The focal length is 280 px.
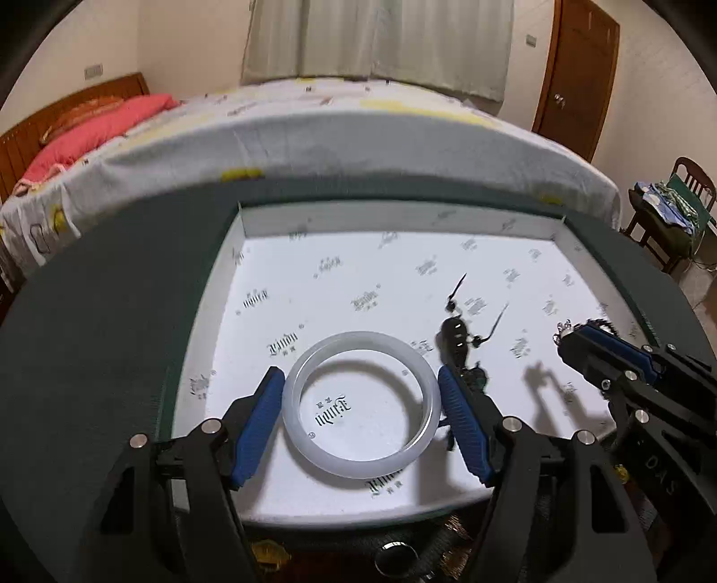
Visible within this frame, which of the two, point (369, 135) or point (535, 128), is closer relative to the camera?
point (369, 135)

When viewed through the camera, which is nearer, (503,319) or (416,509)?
(416,509)

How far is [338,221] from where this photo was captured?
0.220m

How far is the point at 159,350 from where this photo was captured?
0.475ft

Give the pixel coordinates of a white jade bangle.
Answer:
(359, 467)

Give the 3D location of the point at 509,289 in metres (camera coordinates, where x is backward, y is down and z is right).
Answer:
(-0.195, -0.009, 0.116)

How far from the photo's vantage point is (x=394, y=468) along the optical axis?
92mm

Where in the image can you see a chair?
[665, 233]

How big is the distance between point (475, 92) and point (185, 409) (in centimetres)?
202.5

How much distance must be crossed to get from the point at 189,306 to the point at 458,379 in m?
0.138

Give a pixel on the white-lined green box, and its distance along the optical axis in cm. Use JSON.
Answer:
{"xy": [314, 287], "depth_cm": 18.4}

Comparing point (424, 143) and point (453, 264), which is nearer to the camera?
point (453, 264)

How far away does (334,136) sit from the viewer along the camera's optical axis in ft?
1.177

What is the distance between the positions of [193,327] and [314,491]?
10.2 cm

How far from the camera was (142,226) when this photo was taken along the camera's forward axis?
260 mm

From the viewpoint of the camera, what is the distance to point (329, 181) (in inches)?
13.94

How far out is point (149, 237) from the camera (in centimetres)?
24.0

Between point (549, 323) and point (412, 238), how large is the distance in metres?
0.134

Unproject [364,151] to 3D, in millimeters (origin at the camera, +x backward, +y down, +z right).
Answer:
(-373, -226, 4)

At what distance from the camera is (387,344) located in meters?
0.127
